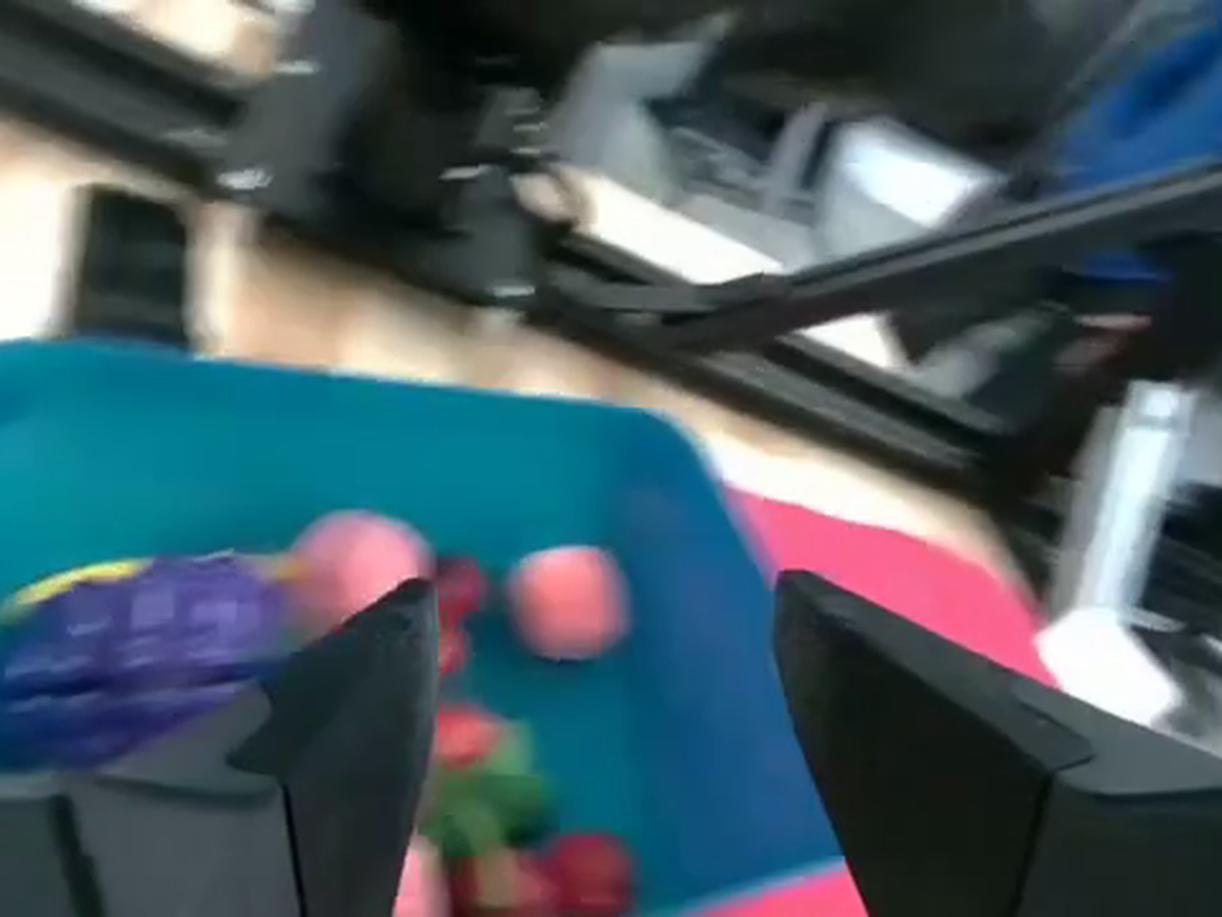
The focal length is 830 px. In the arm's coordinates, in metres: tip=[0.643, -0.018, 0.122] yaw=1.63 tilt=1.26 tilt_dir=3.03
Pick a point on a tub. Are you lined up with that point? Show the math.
Tub: pixel (342, 434)
Spot straight below the gripper: (337, 914)
Gap right in the image ≈ -0.032 m
Gap up in the image ≈ 0.084 m
Image right, in the arm's axes = (cos(yaw), sin(yaw)) = (cos(1.63), sin(1.63)) = (-0.059, 0.998)
Image up, in the arm's axes = (-sin(yaw), cos(yaw)) = (-0.998, -0.059)
Move = gap right × image right + gap up × image up = -0.032 × (-0.059, 0.998) + 0.084 × (-0.998, -0.059) = (-0.082, -0.037) m
Target = tip + move = (0.643, -0.018) + (-0.082, -0.037) = (0.561, -0.055) m
Length of the move = √((-0.082)² + (-0.037)²) = 0.090 m
Lined up (within 0.02 m)? 0.090 ≥ 0.02, so no
